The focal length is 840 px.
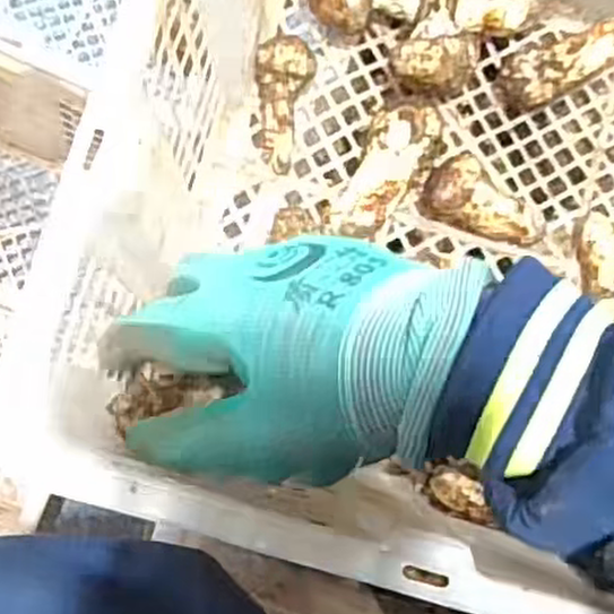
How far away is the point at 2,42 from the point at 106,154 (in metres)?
0.357

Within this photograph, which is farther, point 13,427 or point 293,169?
point 293,169

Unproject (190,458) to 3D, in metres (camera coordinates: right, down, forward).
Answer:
(-0.041, 0.053, 0.290)

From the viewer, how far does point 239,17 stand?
405mm

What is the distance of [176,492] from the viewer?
28.1 cm

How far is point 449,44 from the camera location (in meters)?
0.441

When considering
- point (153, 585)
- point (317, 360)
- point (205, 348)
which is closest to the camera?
point (317, 360)

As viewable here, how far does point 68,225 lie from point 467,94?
273 mm

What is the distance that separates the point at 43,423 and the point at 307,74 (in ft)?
0.804

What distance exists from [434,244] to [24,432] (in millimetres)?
265

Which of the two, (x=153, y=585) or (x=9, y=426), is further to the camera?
(x=153, y=585)

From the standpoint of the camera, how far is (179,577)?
33.7 centimetres

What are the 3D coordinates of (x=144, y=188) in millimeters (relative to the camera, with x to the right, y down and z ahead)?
(-62, -45, 322)

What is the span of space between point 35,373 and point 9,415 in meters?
0.017

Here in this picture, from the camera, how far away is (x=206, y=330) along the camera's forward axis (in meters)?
0.288

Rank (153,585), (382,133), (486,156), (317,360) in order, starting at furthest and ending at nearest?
1. (486,156)
2. (382,133)
3. (153,585)
4. (317,360)

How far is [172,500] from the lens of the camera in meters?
0.280

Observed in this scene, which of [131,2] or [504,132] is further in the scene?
[504,132]

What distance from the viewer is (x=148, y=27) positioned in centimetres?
30.6

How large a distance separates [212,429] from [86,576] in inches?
3.45

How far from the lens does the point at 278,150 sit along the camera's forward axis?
0.454 meters

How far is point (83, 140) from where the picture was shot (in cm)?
29.5

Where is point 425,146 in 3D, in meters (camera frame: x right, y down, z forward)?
(0.060, -0.082, 0.437)
